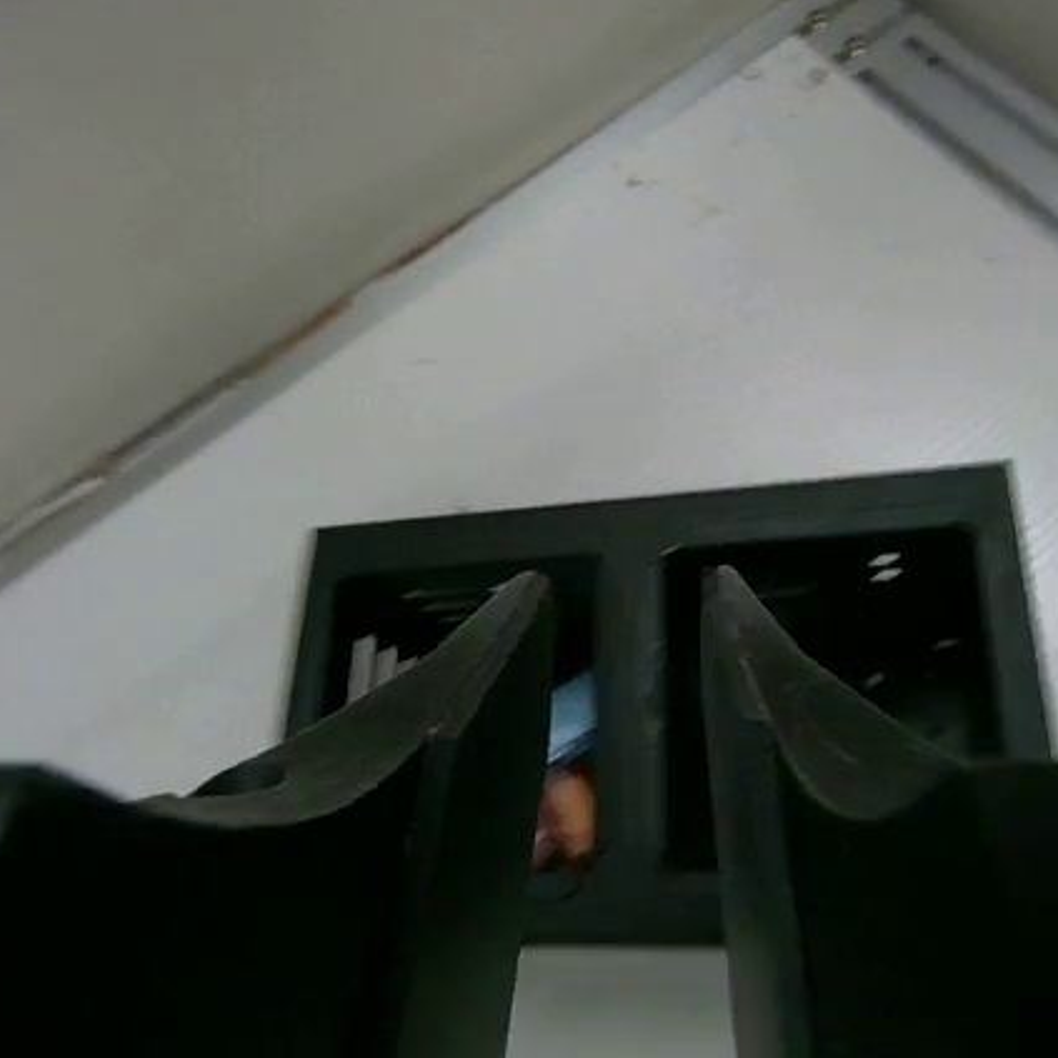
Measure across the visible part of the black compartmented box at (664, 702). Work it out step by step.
Real size ≈ 10.1 cm
Edges: (646, 497), (687, 941)
Apparent size = sqrt((687 - 646)^2 + (941 - 497)^2) = 446 px
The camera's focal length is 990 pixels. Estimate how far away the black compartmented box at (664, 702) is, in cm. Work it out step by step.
Depth = focal length * real size / apparent size = 990 * 10.1 / 446 = 22.4 cm
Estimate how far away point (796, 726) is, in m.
0.09
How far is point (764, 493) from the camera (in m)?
0.24
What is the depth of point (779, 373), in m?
0.41
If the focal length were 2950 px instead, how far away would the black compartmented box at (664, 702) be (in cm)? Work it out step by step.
Depth = focal length * real size / apparent size = 2950 * 10.1 / 446 = 66.8 cm
